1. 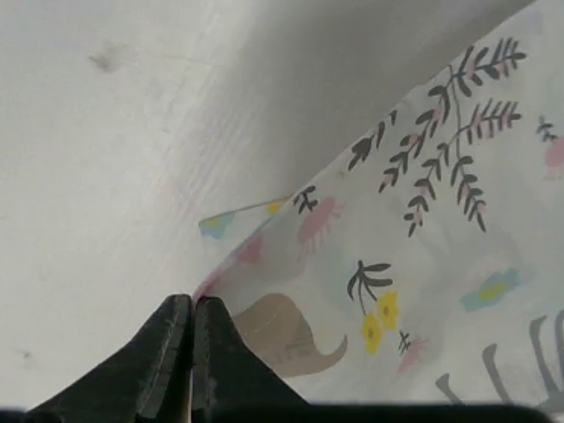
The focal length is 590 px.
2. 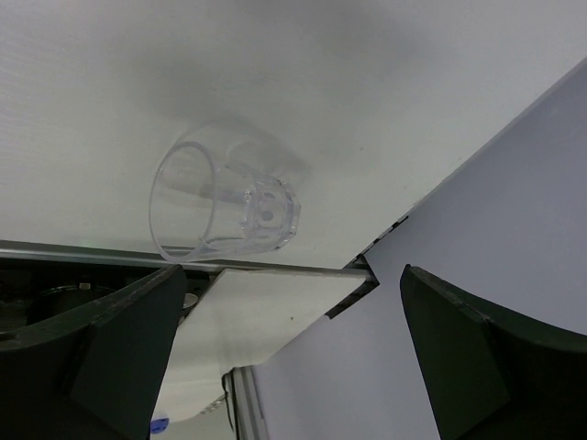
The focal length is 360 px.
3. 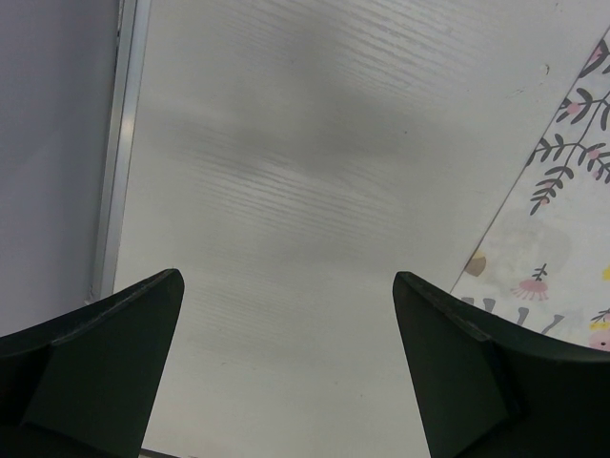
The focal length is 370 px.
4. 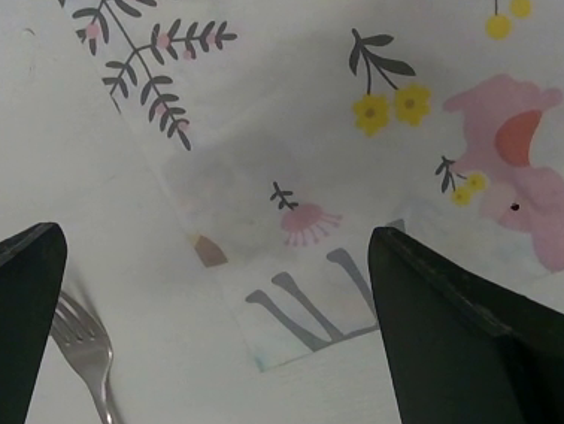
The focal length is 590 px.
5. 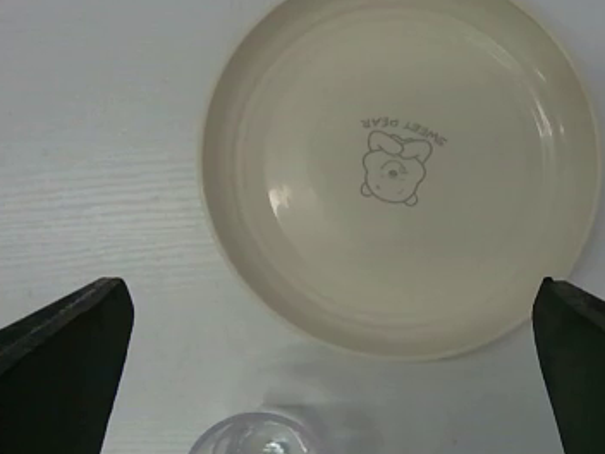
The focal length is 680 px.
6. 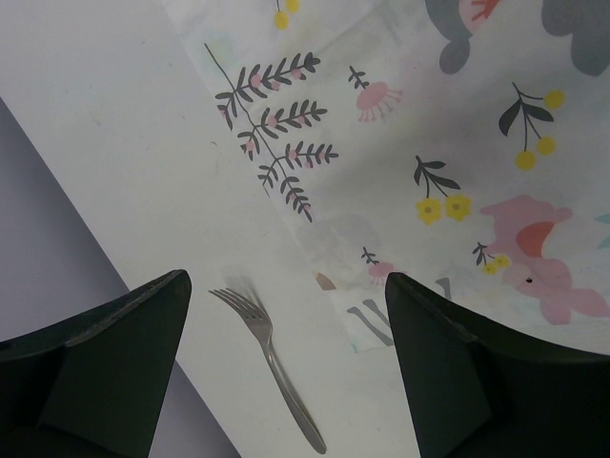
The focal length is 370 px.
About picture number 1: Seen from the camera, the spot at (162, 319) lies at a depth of 12.0 cm.
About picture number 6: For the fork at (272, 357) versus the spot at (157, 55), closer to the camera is the spot at (157, 55).
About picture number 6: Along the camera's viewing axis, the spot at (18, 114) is 32.6 cm out.
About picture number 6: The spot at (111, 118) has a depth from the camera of 27.4 cm.
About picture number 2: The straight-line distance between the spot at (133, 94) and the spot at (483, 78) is 20.1 cm.
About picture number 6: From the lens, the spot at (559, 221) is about 16.9 cm away.
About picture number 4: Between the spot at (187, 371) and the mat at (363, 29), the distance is 16.5 cm.
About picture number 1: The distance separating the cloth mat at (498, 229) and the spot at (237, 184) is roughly 13.7 cm.
